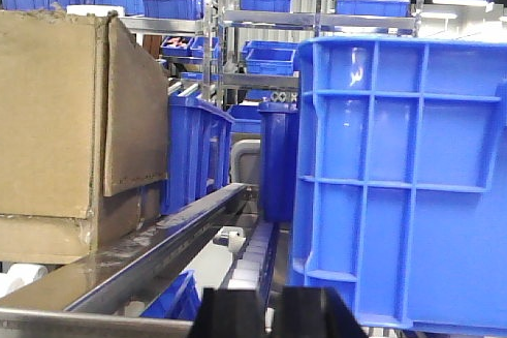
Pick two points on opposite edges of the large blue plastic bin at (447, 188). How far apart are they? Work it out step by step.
Physical span ≈ 17.6 cm
Endpoints: (442, 332), (454, 41)
Span in the image = √((454 − 442)² + (332 − 41)²) = 291 px
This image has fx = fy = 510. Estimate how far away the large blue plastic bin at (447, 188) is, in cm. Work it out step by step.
Distance = focal length × physical span ÷ span in the image = 510 × 17.6 ÷ 291 = 30.8 cm
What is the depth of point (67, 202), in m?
0.40
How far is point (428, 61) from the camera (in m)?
0.30
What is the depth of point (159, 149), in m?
0.63
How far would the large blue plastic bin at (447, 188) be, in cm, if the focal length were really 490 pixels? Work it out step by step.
Distance = focal length × physical span ÷ span in the image = 490 × 17.6 ÷ 291 = 29.6 cm
